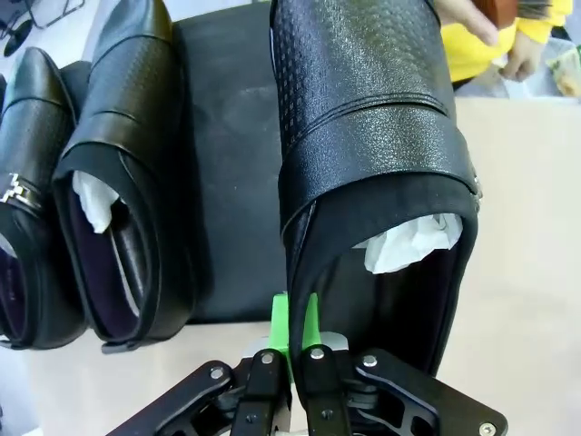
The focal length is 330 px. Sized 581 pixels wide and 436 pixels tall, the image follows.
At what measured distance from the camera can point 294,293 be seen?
0.334 ft

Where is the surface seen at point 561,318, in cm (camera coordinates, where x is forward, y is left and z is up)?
(27.5, -30.8, -10.9)

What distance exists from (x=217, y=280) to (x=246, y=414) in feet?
0.598

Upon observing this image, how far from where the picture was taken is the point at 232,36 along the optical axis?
230 mm

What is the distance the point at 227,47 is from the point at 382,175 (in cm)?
20.7

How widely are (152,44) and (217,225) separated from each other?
0.143 meters

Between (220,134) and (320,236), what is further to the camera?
(220,134)

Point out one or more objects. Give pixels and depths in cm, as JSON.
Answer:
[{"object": "small metal buckle", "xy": [27, 192], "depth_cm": 17.9}, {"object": "black shoe", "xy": [373, 154], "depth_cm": 8.6}, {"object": "stand", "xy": [226, 163], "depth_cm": 24.3}]

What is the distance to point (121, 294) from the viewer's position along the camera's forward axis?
0.199 m

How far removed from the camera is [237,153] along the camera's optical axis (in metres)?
0.241

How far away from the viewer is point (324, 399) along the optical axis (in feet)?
0.263

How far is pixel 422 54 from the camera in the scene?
99 millimetres

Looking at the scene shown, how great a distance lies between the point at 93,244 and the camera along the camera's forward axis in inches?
7.31

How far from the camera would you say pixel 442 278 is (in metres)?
0.115

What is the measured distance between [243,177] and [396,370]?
0.186 metres

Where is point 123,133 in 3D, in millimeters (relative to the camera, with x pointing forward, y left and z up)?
(159, 92, 49)

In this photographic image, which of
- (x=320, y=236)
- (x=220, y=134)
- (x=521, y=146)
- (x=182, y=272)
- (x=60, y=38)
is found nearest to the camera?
(x=320, y=236)

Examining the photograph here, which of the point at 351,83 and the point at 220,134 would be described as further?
the point at 220,134
